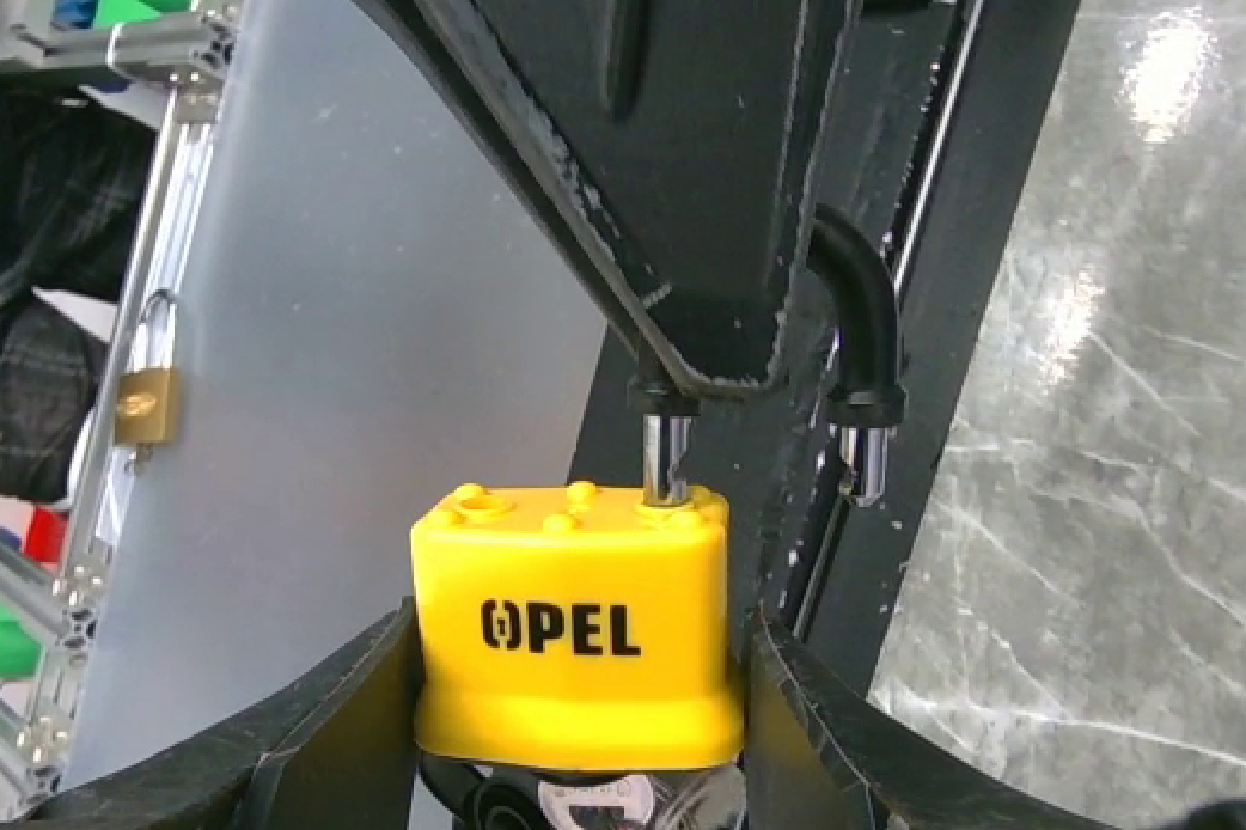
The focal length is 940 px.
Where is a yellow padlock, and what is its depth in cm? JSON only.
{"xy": [572, 606], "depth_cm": 12.5}
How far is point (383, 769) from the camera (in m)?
0.121
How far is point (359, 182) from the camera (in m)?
0.536
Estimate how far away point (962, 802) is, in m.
0.077
